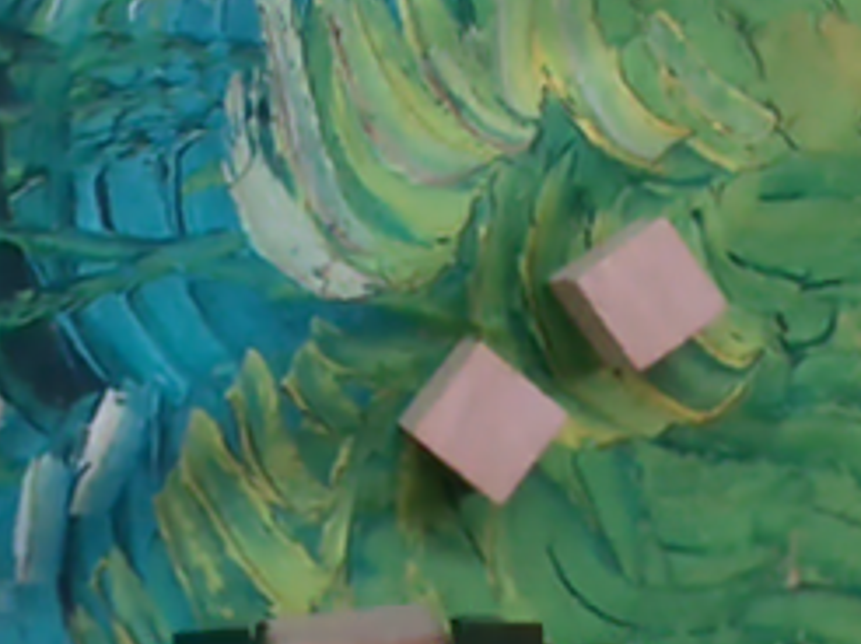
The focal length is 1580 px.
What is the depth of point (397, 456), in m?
0.286
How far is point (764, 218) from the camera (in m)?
0.296
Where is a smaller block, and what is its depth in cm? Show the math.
Location: (642, 299)
Endpoints: (585, 335), (693, 257)
Size in the image = √((693 − 585)² + (335 − 257)²) = 133 px
Physical size ≈ 2.3 cm
Distance = focal length × physical size ÷ size in the image = 1580 × 2.3 ÷ 133 = 27.3 cm
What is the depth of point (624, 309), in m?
0.273
